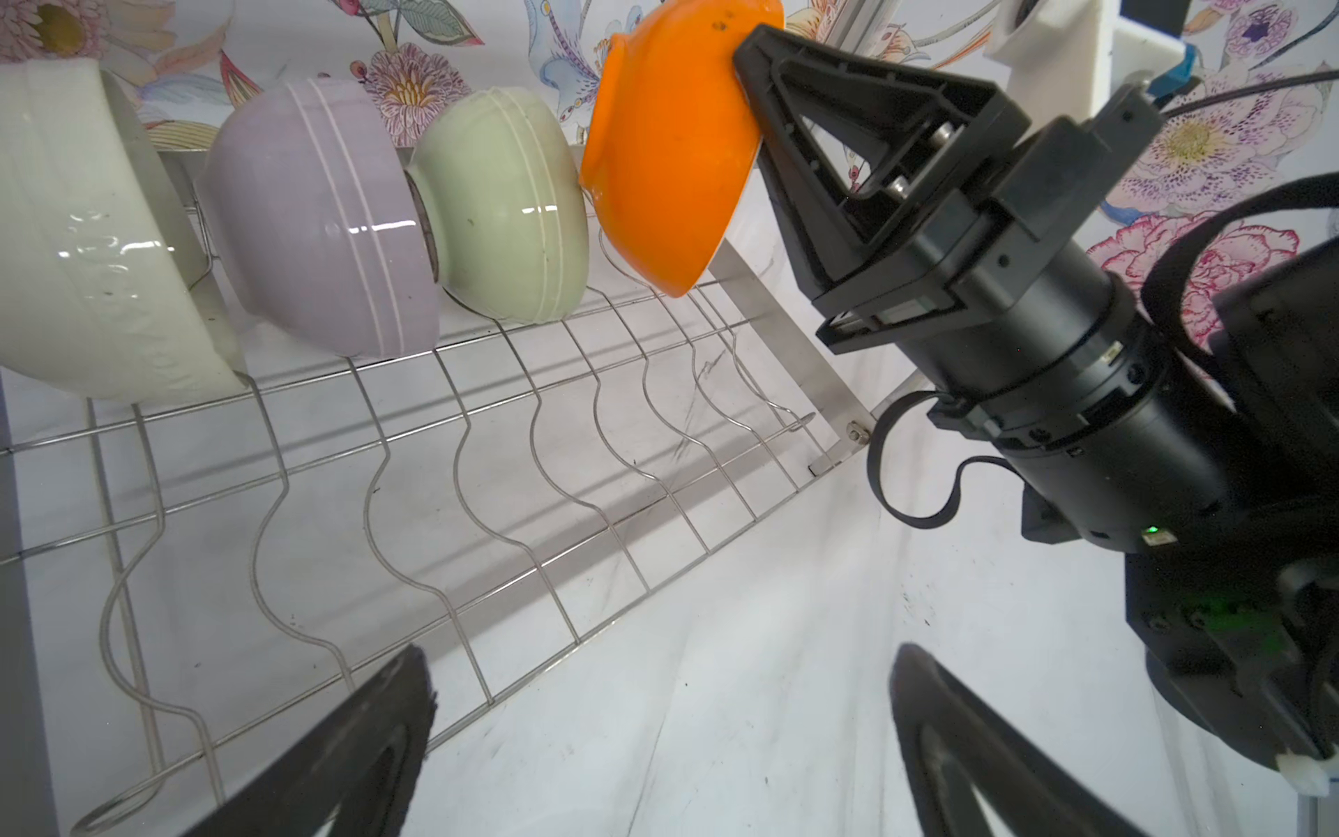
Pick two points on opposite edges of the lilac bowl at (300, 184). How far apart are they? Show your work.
Physical size ≈ 7.4 cm
Edges: (222, 261), (413, 198)
Apparent size = √((413 - 222)² + (261 - 198)²) = 201 px
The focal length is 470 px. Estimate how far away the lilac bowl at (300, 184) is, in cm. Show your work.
Depth = focal length · physical size / apparent size = 470 · 7.4 / 201 = 17.3 cm
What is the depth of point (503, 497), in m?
0.263
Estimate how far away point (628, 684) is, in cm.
23.7
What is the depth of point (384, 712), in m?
0.079
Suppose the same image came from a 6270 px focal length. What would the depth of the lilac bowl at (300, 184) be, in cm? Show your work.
Depth = focal length · physical size / apparent size = 6270 · 7.4 / 201 = 230.8 cm
